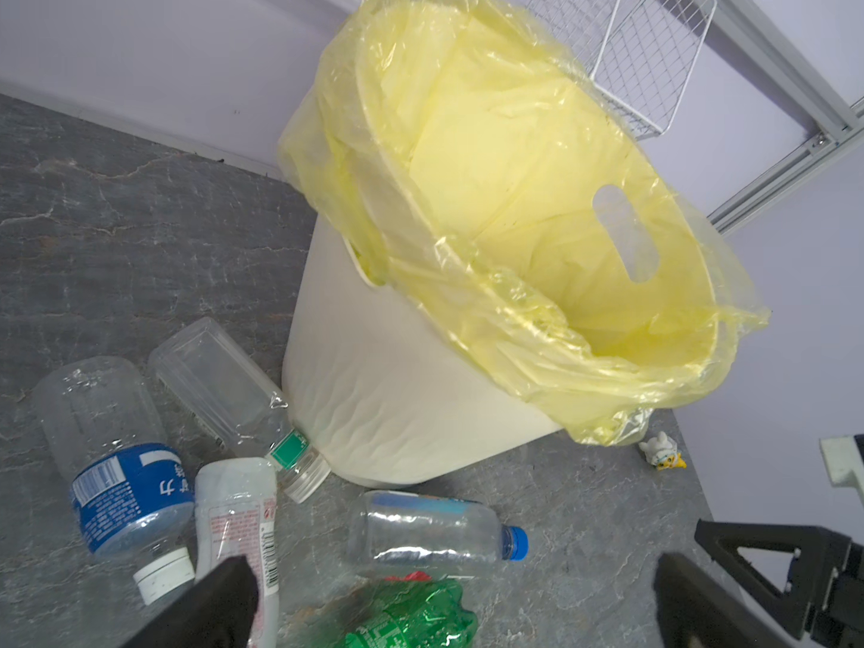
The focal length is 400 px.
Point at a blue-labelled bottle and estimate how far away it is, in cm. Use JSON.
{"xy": [131, 490], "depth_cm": 26.2}
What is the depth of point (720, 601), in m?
0.07
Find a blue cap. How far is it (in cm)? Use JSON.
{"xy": [516, 545], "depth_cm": 40.6}
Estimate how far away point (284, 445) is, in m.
0.34
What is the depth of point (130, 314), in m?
0.36
